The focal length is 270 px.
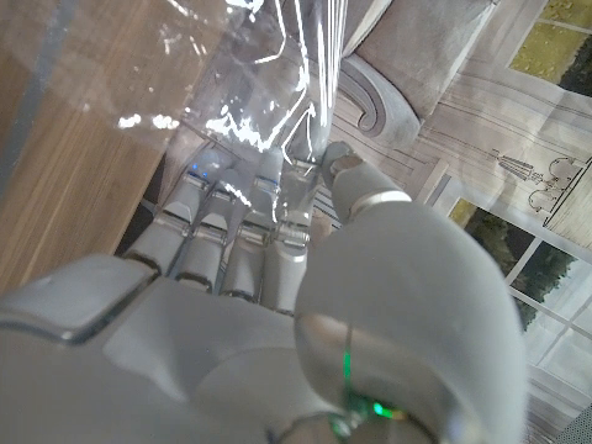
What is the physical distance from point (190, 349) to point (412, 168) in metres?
0.520

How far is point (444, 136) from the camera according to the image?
1.622ft

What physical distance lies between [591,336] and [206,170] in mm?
656

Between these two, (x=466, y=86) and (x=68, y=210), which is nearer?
(x=68, y=210)

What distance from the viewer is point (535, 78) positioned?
1.513 ft

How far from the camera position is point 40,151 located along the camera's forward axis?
0.302 m

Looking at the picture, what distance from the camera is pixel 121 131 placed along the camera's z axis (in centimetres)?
39.7

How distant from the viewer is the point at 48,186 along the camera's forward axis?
0.334 metres

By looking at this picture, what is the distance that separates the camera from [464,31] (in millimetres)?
489

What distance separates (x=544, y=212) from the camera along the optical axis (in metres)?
0.464

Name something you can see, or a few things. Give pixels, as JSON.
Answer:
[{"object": "film", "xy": [258, 74]}]

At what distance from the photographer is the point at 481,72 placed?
0.483m

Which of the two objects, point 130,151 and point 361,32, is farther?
point 361,32

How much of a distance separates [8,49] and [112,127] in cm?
14.8

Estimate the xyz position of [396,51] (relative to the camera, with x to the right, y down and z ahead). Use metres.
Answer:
(0.171, -0.272, 0.501)

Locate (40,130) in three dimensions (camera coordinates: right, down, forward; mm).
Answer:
(-290, -96, 291)

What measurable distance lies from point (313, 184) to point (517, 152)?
489mm

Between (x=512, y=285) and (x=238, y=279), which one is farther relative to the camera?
(x=512, y=285)
